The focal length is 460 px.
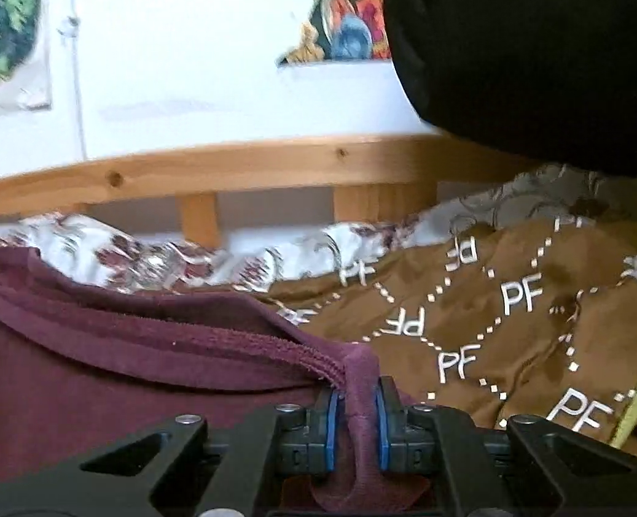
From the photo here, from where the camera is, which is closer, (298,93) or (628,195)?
(628,195)

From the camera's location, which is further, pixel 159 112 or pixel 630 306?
pixel 159 112

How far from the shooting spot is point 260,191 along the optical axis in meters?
0.542

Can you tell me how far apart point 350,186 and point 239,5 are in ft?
0.911

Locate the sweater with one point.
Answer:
(119, 364)

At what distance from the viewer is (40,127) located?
57.9cm

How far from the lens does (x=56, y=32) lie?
525 millimetres

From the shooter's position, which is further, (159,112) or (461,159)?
(159,112)

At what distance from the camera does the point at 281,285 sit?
1.378 ft

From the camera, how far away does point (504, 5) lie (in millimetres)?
208

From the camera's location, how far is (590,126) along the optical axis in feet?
0.768

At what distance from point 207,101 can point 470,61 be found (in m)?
0.400

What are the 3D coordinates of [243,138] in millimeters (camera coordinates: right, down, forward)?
(-98, -154, 565)

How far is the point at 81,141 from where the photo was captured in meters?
0.584

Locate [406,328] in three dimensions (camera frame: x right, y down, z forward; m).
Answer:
(0.070, 0.056, 0.356)

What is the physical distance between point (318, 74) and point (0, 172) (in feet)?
1.747

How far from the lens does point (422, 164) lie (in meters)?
0.497

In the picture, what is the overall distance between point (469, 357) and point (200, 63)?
1.576ft
